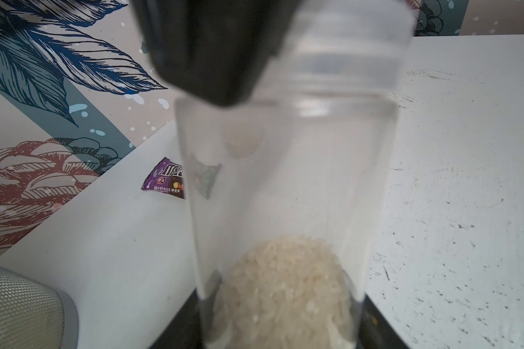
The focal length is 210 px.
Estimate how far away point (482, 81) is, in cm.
32.9
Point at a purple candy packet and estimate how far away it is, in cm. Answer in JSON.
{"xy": [164, 181], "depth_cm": 32.8}
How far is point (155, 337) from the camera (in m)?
0.20
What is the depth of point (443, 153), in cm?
26.1
